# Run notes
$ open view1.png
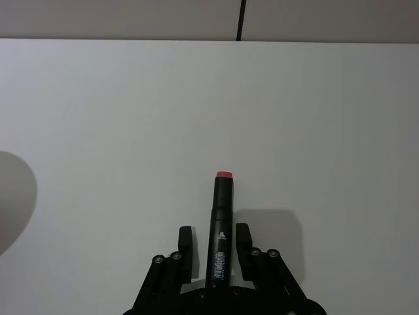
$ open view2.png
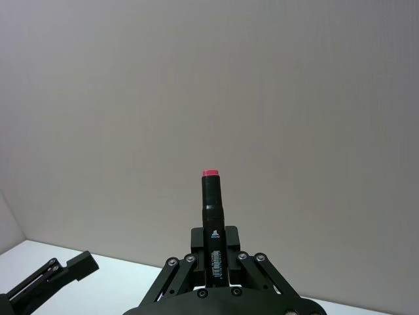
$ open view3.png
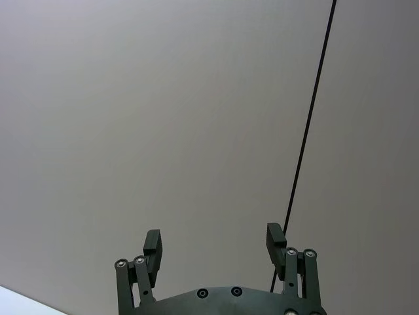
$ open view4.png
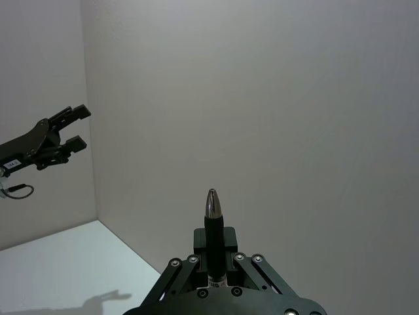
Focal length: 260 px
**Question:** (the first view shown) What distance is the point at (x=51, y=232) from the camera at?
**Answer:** 188 millimeters.

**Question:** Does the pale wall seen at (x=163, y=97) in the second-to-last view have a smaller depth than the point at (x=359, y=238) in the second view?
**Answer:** Nope.

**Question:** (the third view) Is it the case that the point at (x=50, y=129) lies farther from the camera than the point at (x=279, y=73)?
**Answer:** Yep.

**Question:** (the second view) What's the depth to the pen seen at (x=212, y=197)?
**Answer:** 168 millimeters.

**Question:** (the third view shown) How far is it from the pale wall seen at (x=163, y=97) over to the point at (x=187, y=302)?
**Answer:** 326 millimeters.

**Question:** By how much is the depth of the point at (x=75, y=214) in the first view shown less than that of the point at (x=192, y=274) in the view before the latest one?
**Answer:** 217 millimeters.

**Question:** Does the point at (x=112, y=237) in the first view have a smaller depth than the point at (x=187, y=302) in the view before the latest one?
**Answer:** Nope.

